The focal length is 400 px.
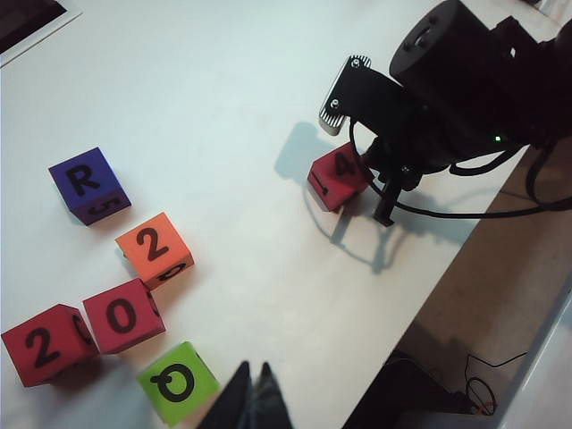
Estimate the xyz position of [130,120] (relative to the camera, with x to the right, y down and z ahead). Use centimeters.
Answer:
(-19.2, -11.2, 47.7)

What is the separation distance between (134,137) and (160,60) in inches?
4.37

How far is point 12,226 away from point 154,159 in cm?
15.8

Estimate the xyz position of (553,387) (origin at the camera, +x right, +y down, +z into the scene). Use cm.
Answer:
(30.0, 19.8, 46.8)

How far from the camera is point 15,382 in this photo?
37.7cm

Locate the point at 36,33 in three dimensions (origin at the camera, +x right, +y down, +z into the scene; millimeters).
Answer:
(-313, -221, 492)

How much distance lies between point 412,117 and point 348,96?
0.193ft

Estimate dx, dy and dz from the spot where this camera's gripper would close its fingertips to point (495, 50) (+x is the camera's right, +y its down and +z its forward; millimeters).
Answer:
(135, -141, 159)

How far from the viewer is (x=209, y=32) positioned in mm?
534

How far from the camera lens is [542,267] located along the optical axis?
1.366 meters

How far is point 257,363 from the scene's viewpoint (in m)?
0.417

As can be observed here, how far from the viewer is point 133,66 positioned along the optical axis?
50.0 cm

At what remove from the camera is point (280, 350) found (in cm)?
42.4

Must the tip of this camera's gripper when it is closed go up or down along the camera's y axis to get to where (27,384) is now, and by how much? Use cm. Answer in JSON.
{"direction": "down", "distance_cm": 10.2}

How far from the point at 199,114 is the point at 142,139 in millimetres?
74

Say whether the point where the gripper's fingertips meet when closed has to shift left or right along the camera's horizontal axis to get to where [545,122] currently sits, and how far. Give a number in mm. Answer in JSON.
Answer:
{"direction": "right", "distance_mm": 169}

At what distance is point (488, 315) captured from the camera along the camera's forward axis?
4.201 feet

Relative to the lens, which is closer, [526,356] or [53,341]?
[53,341]

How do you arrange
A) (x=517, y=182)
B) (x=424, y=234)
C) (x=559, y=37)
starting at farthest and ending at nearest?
(x=517, y=182)
(x=424, y=234)
(x=559, y=37)

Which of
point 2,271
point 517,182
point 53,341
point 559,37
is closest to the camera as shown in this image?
point 559,37

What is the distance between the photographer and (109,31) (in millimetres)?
510

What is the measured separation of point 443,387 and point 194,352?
1.040 meters

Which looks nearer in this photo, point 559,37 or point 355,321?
point 559,37

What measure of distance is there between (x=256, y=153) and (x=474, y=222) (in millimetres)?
285

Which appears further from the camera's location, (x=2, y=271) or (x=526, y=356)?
(x=526, y=356)

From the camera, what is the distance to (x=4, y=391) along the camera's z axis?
37.3 centimetres

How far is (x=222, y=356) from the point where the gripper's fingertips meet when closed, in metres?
0.341
